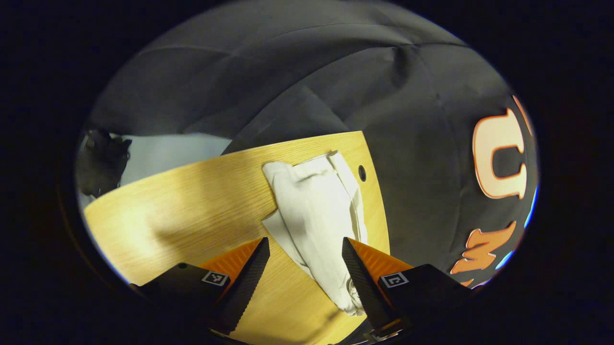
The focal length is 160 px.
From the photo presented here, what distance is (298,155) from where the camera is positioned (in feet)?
0.901

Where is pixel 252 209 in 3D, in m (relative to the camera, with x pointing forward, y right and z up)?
(0.190, -0.073, -0.049)

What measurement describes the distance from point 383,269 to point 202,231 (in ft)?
0.595

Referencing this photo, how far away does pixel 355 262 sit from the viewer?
0.097m

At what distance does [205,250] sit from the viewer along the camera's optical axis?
128 mm

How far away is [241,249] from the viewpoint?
11.1 centimetres

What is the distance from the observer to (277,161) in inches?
9.42

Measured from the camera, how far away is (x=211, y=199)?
15.4 cm

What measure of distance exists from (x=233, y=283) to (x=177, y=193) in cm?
12.8

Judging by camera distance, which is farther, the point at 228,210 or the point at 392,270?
the point at 228,210

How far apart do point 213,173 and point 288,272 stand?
0.200 m

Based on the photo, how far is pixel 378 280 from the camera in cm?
6.5

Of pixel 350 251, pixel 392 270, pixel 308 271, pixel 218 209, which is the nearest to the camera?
pixel 392 270

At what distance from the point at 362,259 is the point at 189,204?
18.2cm

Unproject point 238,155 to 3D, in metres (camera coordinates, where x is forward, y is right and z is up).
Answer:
(0.193, -0.094, 0.033)

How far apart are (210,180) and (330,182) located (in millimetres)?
222

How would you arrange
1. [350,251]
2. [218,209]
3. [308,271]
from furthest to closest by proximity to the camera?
[308,271] > [218,209] > [350,251]

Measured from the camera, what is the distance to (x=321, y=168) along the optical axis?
0.309 m

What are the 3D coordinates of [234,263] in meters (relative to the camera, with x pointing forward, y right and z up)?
(0.087, -0.053, -0.073)

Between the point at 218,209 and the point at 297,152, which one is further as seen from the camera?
the point at 297,152

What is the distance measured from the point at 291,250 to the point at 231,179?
0.486 feet

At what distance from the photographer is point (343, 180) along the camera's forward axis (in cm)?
34.2

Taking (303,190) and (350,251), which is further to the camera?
(303,190)
